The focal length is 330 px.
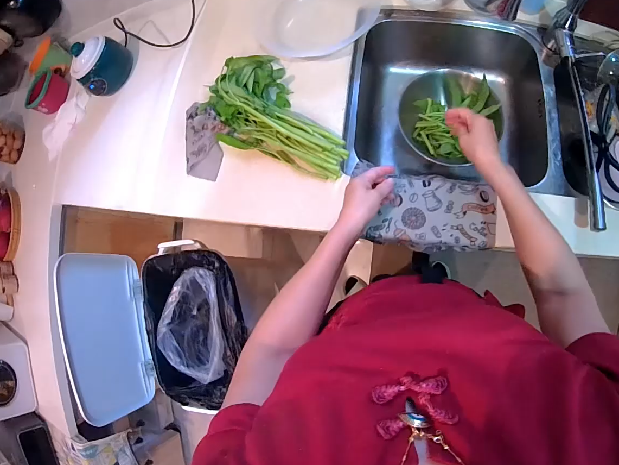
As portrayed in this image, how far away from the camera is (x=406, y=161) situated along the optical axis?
765mm

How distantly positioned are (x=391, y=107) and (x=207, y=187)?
0.470m

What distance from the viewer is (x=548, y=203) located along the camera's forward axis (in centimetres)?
48.3

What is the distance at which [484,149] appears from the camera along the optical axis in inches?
16.08

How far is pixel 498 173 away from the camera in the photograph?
0.397 meters

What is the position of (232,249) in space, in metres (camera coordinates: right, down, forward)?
(-0.363, 0.080, 1.539)

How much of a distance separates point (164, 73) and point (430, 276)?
0.752 meters

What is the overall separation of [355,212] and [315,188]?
135 millimetres

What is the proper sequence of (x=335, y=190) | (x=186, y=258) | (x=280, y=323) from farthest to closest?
(x=186, y=258) → (x=335, y=190) → (x=280, y=323)

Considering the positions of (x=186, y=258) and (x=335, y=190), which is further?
(x=186, y=258)

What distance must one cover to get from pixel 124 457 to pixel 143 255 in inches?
33.58

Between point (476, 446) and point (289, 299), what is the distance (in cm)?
29.1

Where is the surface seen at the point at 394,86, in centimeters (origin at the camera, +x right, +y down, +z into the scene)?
(20.2, -35.8, 74.2)

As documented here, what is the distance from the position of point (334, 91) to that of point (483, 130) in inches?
11.50

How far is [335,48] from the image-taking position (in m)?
0.585

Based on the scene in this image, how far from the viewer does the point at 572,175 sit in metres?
0.621

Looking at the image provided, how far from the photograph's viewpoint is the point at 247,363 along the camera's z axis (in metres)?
0.356

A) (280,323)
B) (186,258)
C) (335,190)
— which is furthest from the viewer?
(186,258)

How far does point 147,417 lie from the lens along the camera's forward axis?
1376 mm

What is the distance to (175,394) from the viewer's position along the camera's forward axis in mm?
731

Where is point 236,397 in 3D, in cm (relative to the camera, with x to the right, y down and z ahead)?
(-8.1, 17.2, 31.6)
